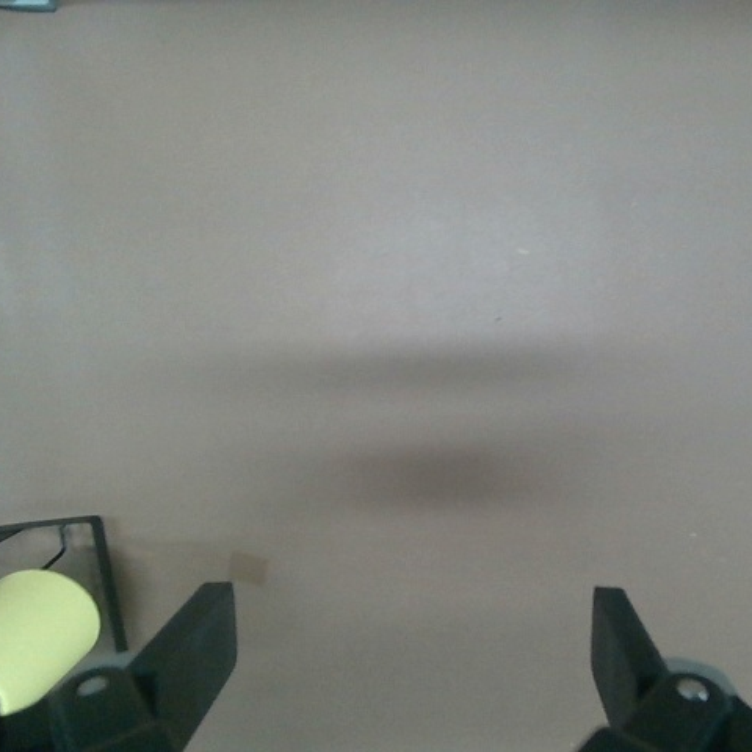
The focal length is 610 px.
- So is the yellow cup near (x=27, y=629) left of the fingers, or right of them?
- To line up with the yellow cup near (x=27, y=629), the gripper must shift left.
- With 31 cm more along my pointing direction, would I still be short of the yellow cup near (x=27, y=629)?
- nope
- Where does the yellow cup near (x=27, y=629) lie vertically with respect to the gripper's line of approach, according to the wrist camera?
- Aligning the fingers with the yellow cup near (x=27, y=629), as seen in the wrist camera, takes a vertical move of 11.9 cm down.
